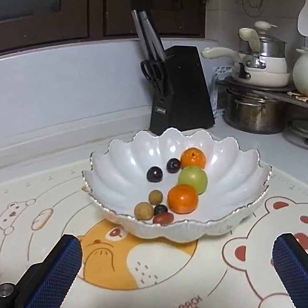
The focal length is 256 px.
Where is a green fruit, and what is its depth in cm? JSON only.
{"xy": [193, 179], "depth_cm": 40.1}
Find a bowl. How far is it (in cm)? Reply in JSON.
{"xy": [231, 165], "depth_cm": 45.8}
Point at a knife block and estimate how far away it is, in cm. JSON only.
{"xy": [182, 90], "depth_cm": 61.0}
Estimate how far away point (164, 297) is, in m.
0.257
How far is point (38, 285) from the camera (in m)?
0.072
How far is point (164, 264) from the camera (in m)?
0.301
